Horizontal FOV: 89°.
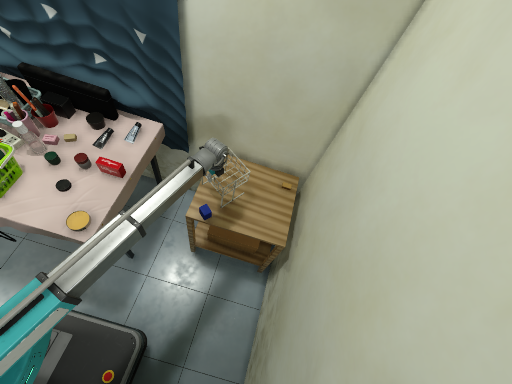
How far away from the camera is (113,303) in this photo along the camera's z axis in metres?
1.519

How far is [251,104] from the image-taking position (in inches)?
44.63

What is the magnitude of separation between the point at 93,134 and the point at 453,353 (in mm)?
1426

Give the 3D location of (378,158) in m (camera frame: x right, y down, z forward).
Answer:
(0.320, -0.087, 0.675)

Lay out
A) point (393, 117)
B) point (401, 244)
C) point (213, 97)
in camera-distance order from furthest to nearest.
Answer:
point (213, 97) → point (393, 117) → point (401, 244)

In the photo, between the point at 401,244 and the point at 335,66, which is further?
the point at 335,66

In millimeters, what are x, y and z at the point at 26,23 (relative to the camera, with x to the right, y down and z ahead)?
(-933, -685, 1051)

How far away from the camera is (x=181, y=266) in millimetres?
1685

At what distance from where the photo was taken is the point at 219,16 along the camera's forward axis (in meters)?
0.860

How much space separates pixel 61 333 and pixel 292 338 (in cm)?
107.2

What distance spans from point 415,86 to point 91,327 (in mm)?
1581

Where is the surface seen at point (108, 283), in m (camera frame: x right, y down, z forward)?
(-0.892, 0.554, 1.565)

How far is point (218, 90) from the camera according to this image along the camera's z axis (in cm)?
111.5

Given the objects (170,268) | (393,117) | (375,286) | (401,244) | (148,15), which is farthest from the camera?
(170,268)

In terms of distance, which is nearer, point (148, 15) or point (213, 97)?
point (148, 15)

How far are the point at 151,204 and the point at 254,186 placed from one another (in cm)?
67.2

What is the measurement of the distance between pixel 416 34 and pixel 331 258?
2.140 feet

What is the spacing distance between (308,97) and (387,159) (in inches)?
20.32

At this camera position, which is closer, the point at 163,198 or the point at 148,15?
the point at 163,198

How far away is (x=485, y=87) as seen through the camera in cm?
39.5

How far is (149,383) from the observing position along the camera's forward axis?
4.505 ft

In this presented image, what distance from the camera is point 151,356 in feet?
4.692

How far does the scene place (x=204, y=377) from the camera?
142.7 cm
